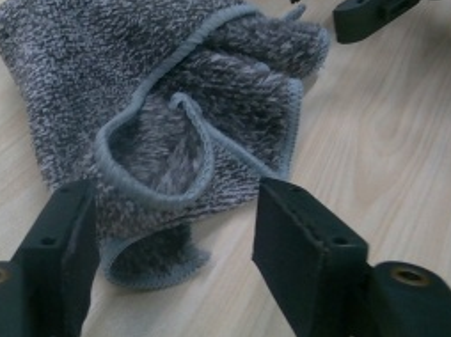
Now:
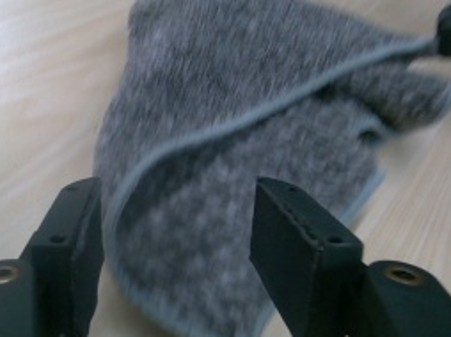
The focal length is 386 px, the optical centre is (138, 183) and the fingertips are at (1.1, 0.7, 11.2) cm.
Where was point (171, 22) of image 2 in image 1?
[32, 31]
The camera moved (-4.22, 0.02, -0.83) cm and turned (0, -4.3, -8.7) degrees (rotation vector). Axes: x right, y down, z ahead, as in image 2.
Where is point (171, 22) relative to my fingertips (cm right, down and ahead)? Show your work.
Same point in image 1: (32, 31)
Lens distortion: small
Without the rotation = (32, 31) rotated by (0, 4.3, 8.7) degrees = (86, 21)
Disparity in x = 86 - 171 = -85 px
Pixels from centre = 86 - 138 = -52 px
Depth = (focal length * move right - pixels from centre * move ahead) / disparity = (386 * (-4.22) - (-52) * (-0.83)) / (-85) = (-1628.92 - 43.16) / (-85) = -1672.08 / (-85) = 19.7 cm
Right of the camera = (x - centre x) * depth / focal length = (171 - 138) * 19.7 / 386 = 1.7 cm
Down from the camera = (y - centre y) * depth / focal length = (22 - 183) * 19.7 / 386 = -8.2 cm
Offset = (right, down, depth) - fingertips = (1.7, -8.2, 19.7) - (1.1, 0.7, 11.2) = (0.6, -8.9, 8.5) cm
Is that point where the fingertips would close? no
